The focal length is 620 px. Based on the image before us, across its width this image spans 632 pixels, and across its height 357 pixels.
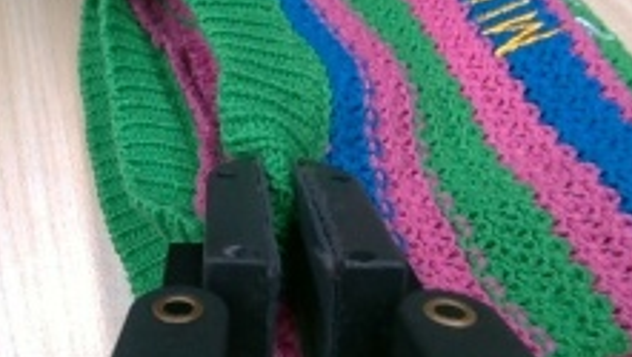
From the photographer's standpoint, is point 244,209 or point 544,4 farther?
point 544,4

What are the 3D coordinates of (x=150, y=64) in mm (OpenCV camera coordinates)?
(-36, -25, 131)

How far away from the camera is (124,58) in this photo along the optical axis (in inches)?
5.03

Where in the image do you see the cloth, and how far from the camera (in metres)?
(493, 89), 0.133 metres

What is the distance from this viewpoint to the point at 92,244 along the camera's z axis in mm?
156

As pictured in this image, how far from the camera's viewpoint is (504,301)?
0.102 m

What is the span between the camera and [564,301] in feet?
0.335

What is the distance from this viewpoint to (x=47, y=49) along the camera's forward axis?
0.188 meters

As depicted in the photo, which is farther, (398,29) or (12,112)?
(12,112)

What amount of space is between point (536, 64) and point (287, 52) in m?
0.055

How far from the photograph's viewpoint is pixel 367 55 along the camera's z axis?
14.4cm

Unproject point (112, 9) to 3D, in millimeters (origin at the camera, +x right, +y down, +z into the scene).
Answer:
(-47, -39, 137)

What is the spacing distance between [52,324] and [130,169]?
0.064 meters

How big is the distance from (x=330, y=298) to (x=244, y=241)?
12 millimetres

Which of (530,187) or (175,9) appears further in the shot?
(175,9)

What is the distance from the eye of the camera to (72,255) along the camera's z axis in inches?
6.08

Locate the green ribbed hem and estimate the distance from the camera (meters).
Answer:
[238, 64], 0.110 meters

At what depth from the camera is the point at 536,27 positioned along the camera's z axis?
0.481 ft

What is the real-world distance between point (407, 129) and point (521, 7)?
0.051m
